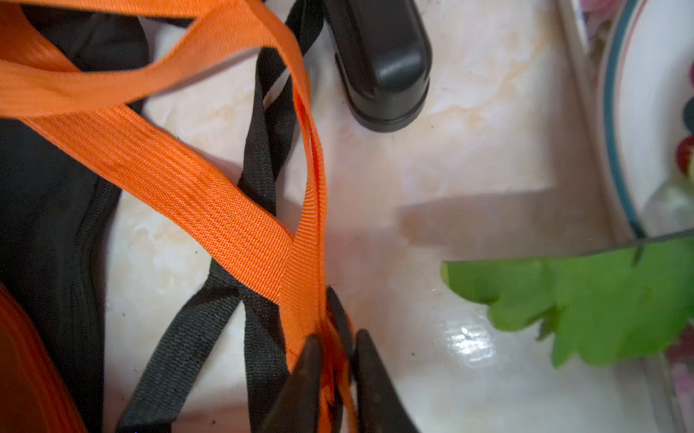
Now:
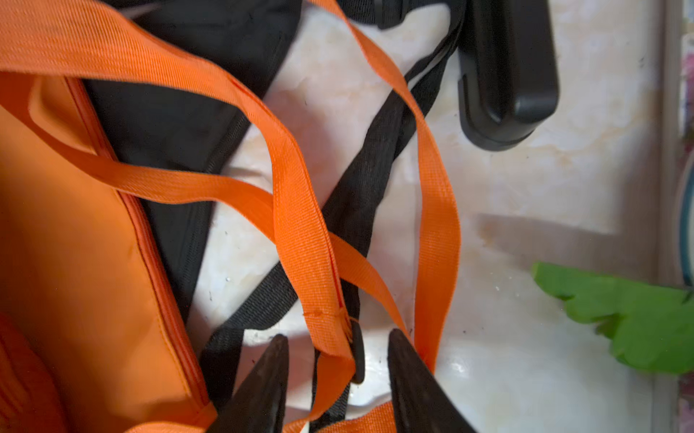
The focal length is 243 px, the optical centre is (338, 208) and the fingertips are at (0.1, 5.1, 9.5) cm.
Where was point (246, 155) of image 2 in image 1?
[126, 216]
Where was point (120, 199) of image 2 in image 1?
out of view
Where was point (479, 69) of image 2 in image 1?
[339, 42]
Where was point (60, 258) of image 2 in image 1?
out of view
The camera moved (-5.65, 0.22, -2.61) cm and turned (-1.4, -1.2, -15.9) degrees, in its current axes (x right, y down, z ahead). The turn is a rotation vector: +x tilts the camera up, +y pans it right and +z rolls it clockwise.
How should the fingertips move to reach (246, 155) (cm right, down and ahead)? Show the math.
Match in image 1: (126, 216)
Lens distortion: small
With the camera's turn undone = (126, 216) rotated by (1.4, 1.2, 15.9) degrees = (141, 153)
Disparity in x = 141 - 246 = -105 px
Pixels from centre = 141 - 338 = -197 px
Depth = (focal length × move right - pixels from centre × move ahead) / disparity = (243 × (-5.65) - (-197) × (-2.61)) / (-105) = (-1372.95 - 514.17) / (-105) = -1887.12 / (-105) = 18.0 cm
Right of the camera ≈ -6.8 cm
Down from the camera ≈ -3.7 cm
From the fingertips = (right, down, depth) - fingertips = (-6.8, -3.7, 18.0) - (0.1, 5.1, 9.5) = (-6.9, -8.8, 8.5) cm
If I closed now, would that point be between the fingertips? no
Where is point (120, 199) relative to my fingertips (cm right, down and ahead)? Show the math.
Match in image 1: out of view, so can't triangulate
Estimated depth ≈ 16.3 cm
Right of the camera = (x - centre x) × depth / focal length = (120 - 338) × 16.3 / 243 = -14.6 cm
Down from the camera = (y - centre y) × depth / focal length = (199 - 208) × 16.3 / 243 = -0.6 cm
From the fingertips = (right, down, depth) - fingertips = (-14.6, -0.6, 16.3) - (0.1, 5.1, 9.5) = (-14.7, -5.7, 6.8) cm
If I closed now, would that point be between the fingertips? no
